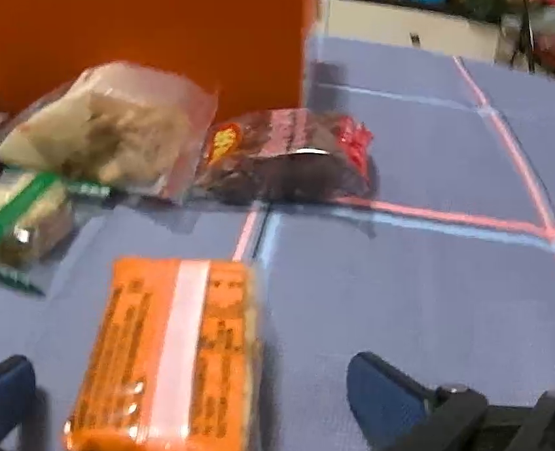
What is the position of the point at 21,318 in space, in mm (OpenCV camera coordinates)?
(-98, 36, 167)

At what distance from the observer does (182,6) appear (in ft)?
0.823

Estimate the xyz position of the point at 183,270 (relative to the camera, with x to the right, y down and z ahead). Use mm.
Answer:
(-28, 13, 142)

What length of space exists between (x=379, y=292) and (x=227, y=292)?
8.1cm

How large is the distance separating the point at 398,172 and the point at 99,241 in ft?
0.548

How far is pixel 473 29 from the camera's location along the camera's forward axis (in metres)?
1.393

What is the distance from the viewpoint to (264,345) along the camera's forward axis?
0.556 feet

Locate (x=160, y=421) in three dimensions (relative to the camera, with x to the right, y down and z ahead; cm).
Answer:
(-2.5, 4.4, 10.1)

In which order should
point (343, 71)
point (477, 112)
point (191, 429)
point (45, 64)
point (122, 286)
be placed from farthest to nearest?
1. point (343, 71)
2. point (477, 112)
3. point (45, 64)
4. point (122, 286)
5. point (191, 429)

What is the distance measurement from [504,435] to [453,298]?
4.64 inches

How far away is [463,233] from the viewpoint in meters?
0.232

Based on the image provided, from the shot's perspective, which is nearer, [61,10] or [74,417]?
[74,417]

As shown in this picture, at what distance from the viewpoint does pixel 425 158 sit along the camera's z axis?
0.290m

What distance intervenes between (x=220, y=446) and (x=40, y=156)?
18.0 cm

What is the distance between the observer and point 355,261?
21.0cm

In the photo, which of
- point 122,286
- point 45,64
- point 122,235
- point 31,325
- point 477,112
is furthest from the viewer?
point 477,112

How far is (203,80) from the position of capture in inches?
10.92

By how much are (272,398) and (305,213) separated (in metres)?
0.106

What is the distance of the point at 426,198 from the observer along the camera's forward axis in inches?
10.01

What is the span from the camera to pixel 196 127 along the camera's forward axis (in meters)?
0.237

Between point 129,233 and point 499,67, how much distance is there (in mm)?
456

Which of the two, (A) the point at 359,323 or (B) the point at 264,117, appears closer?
(A) the point at 359,323
